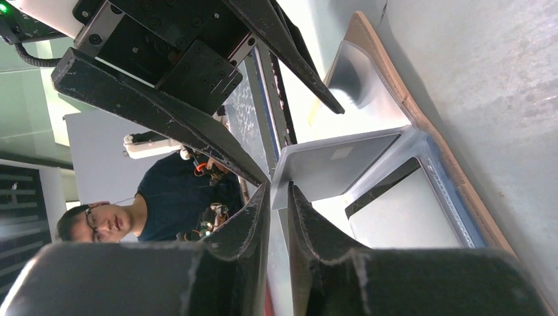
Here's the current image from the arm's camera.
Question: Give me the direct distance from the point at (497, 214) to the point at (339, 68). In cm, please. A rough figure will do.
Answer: Approximately 12 centimeters

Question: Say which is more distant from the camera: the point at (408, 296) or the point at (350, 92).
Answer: The point at (350, 92)

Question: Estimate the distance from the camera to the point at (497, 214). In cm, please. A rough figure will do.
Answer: Approximately 10 centimeters

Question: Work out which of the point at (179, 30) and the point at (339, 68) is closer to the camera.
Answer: The point at (179, 30)

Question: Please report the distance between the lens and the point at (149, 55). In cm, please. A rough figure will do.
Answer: Approximately 17 centimeters

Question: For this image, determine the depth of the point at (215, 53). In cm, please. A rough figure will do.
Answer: Approximately 18 centimeters

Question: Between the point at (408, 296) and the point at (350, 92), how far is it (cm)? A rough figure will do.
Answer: Approximately 16 centimeters

